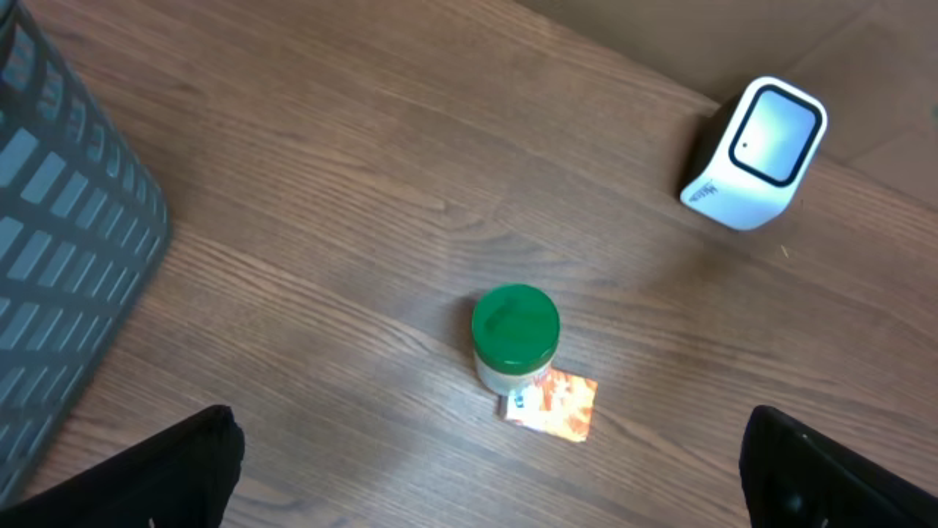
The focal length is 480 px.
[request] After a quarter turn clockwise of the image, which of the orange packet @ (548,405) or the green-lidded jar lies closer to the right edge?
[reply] the green-lidded jar
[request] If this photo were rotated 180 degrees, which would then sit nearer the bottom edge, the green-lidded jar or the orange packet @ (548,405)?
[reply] the green-lidded jar
